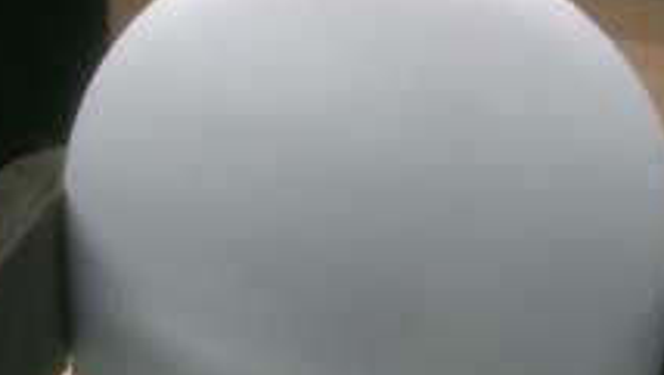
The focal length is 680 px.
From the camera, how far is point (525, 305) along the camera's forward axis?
0.074 m

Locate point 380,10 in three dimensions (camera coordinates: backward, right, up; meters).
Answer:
(-0.074, 0.005, 0.020)

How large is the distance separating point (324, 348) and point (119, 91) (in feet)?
0.125

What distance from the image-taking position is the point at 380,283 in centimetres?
7.2

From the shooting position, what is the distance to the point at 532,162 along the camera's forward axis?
73 mm

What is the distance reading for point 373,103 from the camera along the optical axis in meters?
0.072

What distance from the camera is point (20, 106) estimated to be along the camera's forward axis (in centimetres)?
136.8

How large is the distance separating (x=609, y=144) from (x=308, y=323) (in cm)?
3.8

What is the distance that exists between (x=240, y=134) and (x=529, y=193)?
0.102 feet

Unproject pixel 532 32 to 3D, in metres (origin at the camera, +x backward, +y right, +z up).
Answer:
(-0.076, 0.022, 0.017)

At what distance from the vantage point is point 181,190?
7.4 centimetres

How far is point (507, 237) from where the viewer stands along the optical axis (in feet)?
0.239

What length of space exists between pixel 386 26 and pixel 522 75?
16 mm

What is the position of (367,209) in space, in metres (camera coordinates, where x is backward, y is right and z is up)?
(-0.072, 0.004, -0.002)

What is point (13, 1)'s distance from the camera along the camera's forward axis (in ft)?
4.099

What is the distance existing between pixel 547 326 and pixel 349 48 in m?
0.036

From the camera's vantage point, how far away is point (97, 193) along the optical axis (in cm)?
7.9

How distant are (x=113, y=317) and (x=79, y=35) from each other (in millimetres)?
1316
